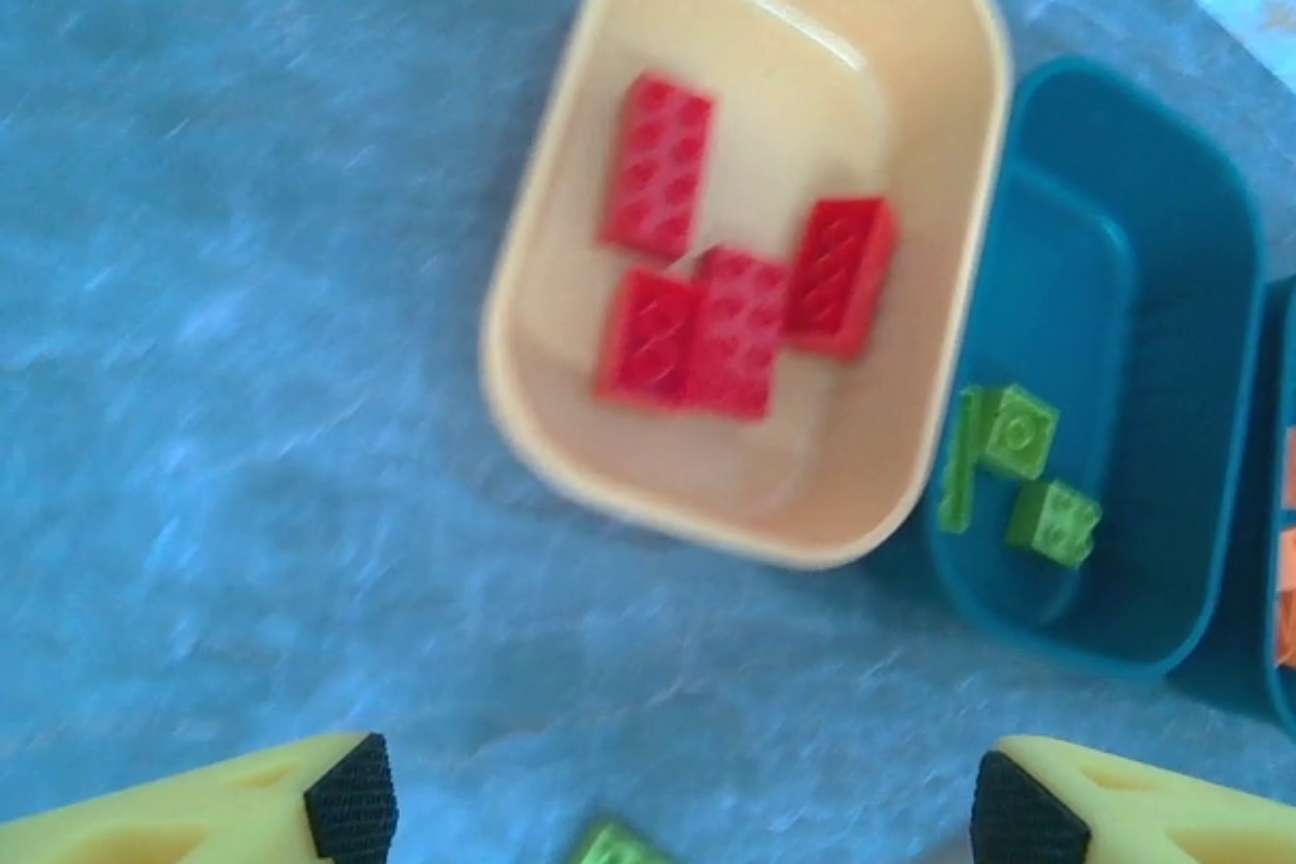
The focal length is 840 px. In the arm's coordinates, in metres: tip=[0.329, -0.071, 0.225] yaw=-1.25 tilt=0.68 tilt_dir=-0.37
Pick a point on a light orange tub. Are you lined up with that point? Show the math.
Light orange tub: pixel (857, 67)
Spot straight below the gripper: (403, 602)
Error right in the image ≈ 0.187 m
Error up in the image ≈ 0.223 m
Image right, in the arm's axes = (cos(yaw), sin(yaw)) = (cos(-1.25), sin(-1.25)) = (0.315, -0.949)
Image up, in the arm's axes = (-sin(yaw), cos(yaw)) = (0.949, 0.315)
Move = error right × image right + error up × image up = 0.187 × (0.315, -0.949) + 0.223 × (0.949, 0.315) = (0.271, -0.107) m
Target = tip + move = (0.329, -0.071) + (0.271, -0.107) = (0.600, -0.178) m
Length of the move = √(0.271² + (-0.107)²) = 0.291 m
Lined up (within 0.02 m)? 0.291 ≥ 0.02, so no
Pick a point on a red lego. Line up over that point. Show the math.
Red lego: pixel (667, 116)
Spot straight below the gripper: (403, 602)
Error right in the image ≈ 0.089 m
Error up in the image ≈ 0.177 m
Image right, in the arm's axes = (cos(yaw), sin(yaw)) = (cos(-1.25), sin(-1.25)) = (0.315, -0.949)
Image up, in the arm's axes = (-sin(yaw), cos(yaw)) = (0.949, 0.315)
Move = error right × image right + error up × image up = 0.089 × (0.315, -0.949) + 0.177 × (0.949, 0.315) = (0.196, -0.029) m
Target = tip + move = (0.329, -0.071) + (0.196, -0.029) = (0.525, -0.100) m
Length of the move = √(0.196² + (-0.029)²) = 0.198 m
Lined up before moving (within 0.02 m)? 0.198 ≥ 0.02, so no
